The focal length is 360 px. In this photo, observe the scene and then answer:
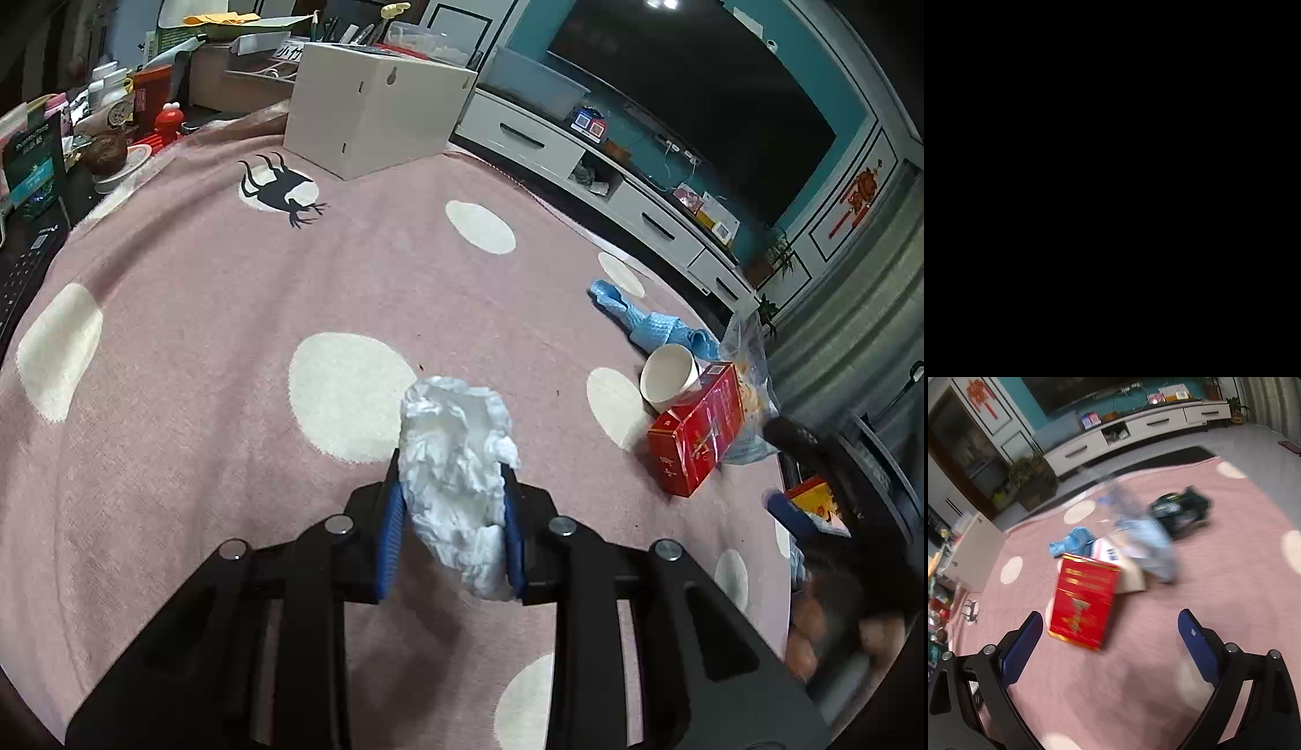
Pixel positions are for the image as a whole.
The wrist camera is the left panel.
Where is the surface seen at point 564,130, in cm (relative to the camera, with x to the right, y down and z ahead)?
(54.2, -113.5, 132.5)

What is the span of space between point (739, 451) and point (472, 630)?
0.26m

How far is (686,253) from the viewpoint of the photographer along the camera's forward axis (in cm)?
154.8

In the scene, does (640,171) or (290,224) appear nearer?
(290,224)

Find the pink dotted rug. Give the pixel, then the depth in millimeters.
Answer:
[202,358], 140 millimeters

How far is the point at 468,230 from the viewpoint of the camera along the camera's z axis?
0.945 ft

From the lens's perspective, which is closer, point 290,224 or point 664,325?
point 290,224

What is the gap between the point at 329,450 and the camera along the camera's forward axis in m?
0.14

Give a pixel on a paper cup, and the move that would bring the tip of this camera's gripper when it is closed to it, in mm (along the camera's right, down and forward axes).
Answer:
(671,378), offset (166, -30, 99)

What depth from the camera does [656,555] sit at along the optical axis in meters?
0.06

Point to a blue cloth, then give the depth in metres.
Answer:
(648, 321), 0.278 metres

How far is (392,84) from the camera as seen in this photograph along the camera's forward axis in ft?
0.72

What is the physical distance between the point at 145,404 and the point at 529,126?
1796 mm

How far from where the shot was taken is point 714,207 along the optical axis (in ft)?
4.89

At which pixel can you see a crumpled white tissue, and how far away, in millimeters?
(457, 456), 97 millimeters

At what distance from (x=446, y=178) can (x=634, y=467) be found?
324mm

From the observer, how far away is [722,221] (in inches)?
59.76

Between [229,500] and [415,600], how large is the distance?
3.29 inches

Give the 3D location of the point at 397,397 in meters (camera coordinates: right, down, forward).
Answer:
(-0.025, 0.013, 0.171)

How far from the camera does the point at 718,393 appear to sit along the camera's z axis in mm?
195

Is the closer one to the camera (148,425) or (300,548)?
(300,548)

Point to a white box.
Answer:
[375, 104]
